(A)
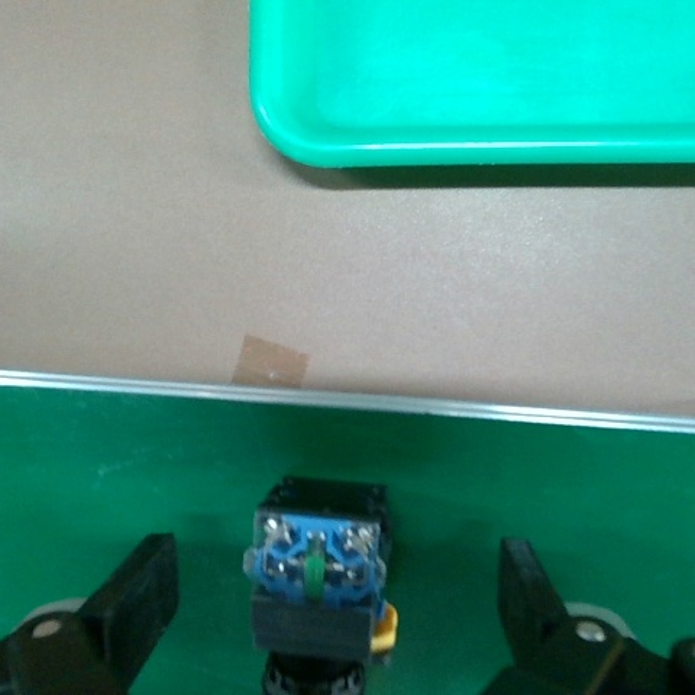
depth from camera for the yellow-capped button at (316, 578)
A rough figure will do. 14 cm
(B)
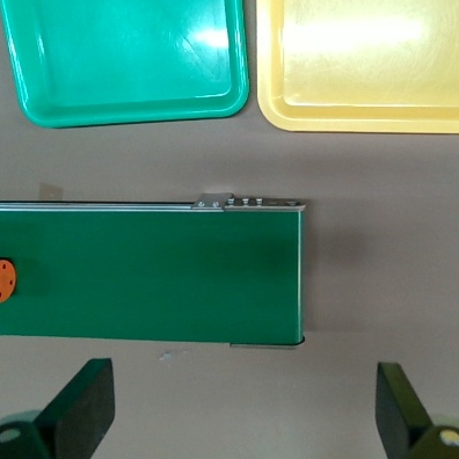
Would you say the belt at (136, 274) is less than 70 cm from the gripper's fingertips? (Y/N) Y
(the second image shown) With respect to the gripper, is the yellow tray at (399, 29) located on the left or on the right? Right
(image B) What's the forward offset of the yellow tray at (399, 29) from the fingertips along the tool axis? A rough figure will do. 32 cm
